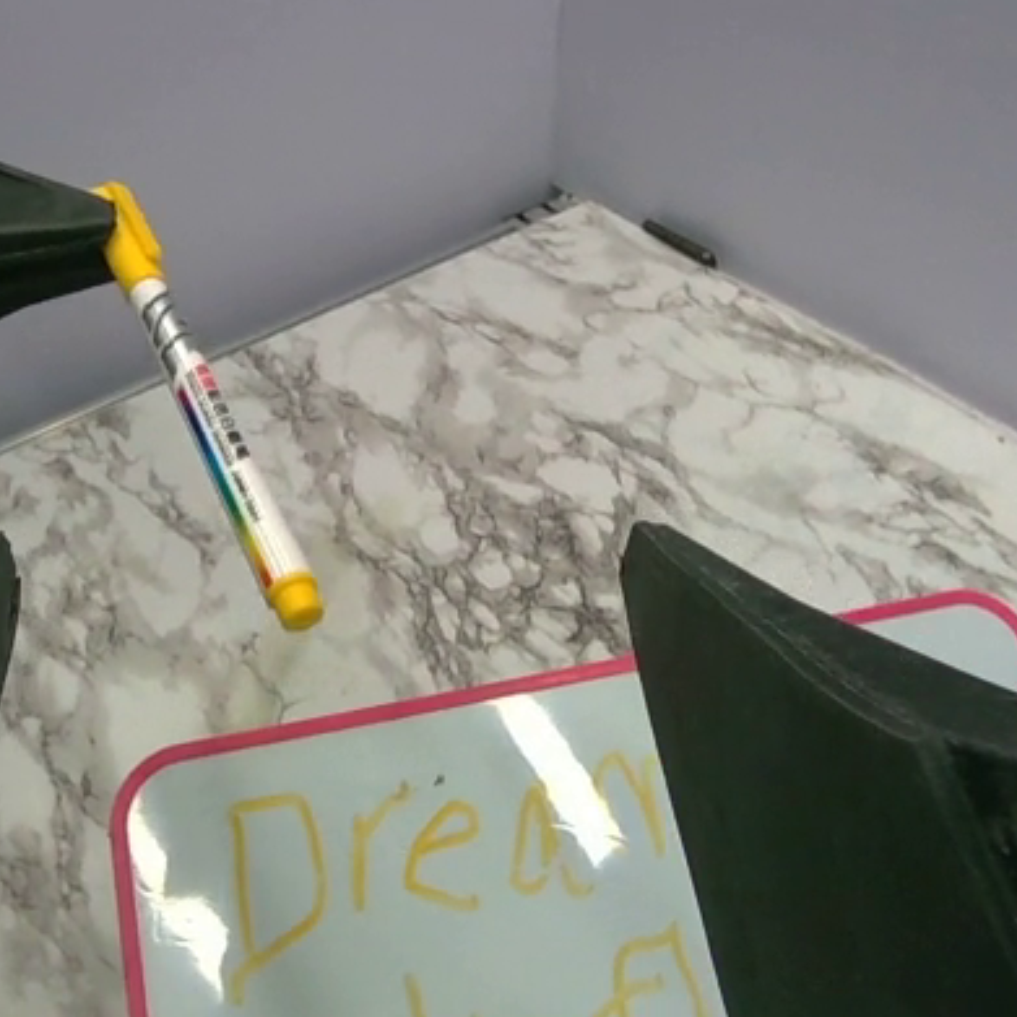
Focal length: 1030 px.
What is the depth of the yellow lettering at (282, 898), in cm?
33.6
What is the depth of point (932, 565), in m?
0.595
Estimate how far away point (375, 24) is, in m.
0.782
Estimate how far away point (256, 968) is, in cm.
32.7
